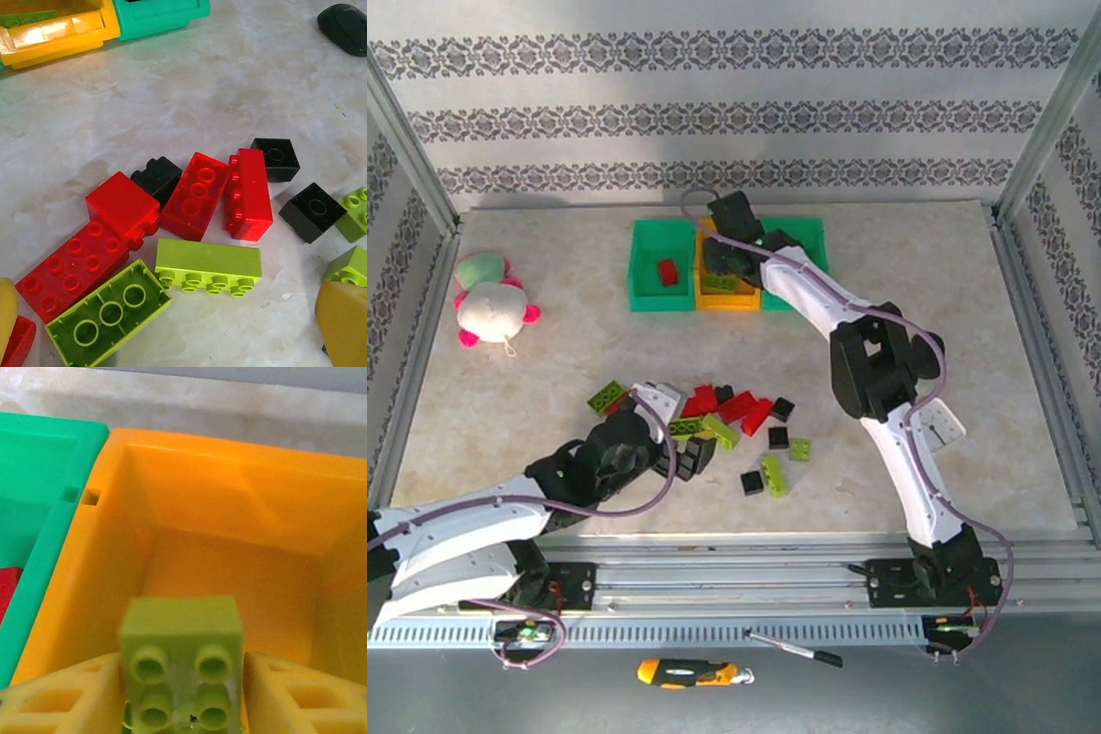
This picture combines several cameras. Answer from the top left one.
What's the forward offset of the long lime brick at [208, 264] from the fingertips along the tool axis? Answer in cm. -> The along-axis distance from the fingertips to the long lime brick at [208, 264] works out to 7.0 centimeters.
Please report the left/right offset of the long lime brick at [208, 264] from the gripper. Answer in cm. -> The TCP must translate sideways to align with the long lime brick at [208, 264], by 2.5 centimeters right.
